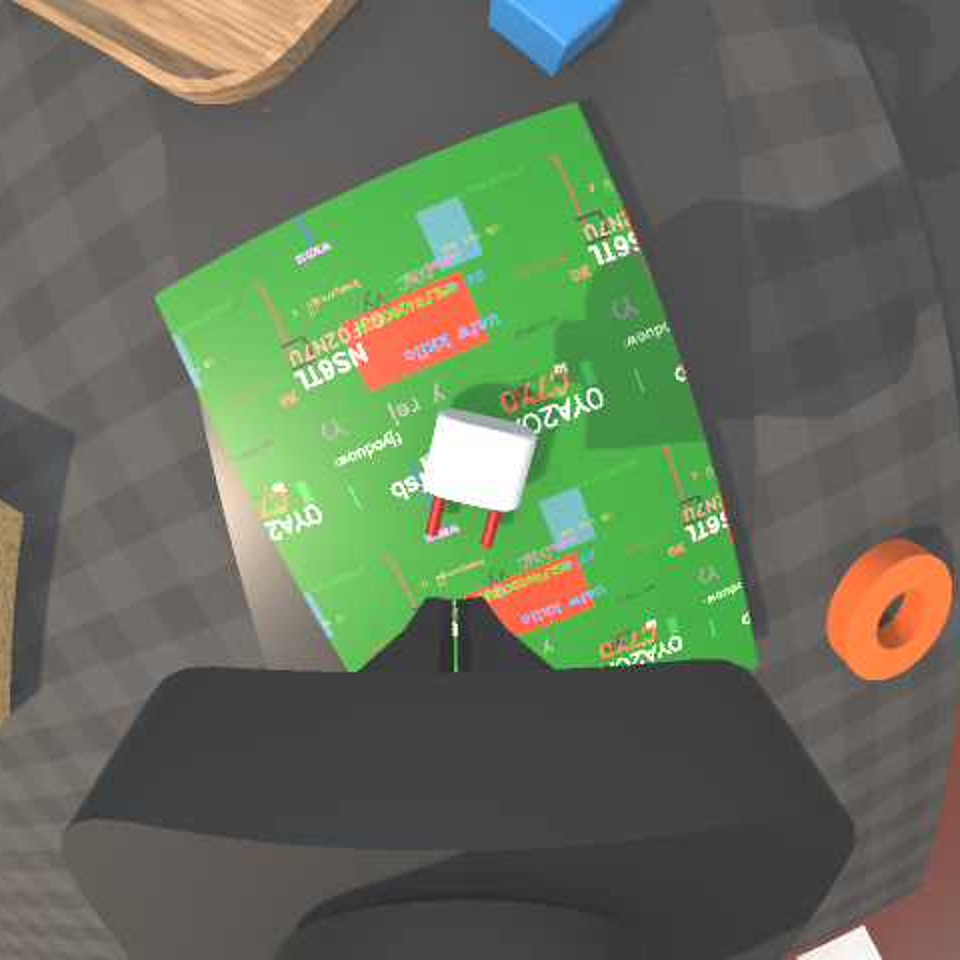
Where does the book @ (487, 329) sit, left or right, with respect to the gripper? Tell me briefly. Looks like right.
tcp to the book @ (487, 329) along the approach axis, how far
Tell me briefly. Approx. 7.6 cm.
In the wrist image, what vertical offset does the cube @ (553, 27) have from the end effector's pointing axis? Answer in a sentence. Jog 16.3 cm up.
